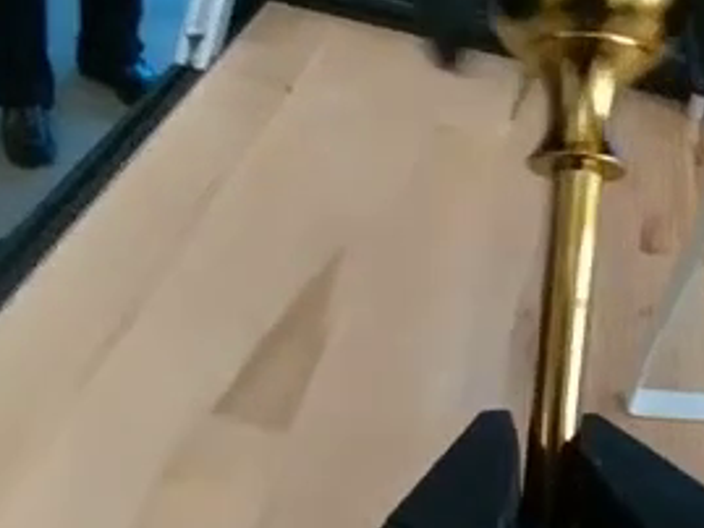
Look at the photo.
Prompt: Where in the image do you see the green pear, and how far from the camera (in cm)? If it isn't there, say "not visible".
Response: not visible

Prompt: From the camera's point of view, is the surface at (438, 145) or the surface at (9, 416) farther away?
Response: surface at (438, 145)

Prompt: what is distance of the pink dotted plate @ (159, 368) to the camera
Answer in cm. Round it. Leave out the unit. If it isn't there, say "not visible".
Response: not visible

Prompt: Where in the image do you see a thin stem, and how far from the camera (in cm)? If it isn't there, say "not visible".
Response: (558, 354), 10 cm

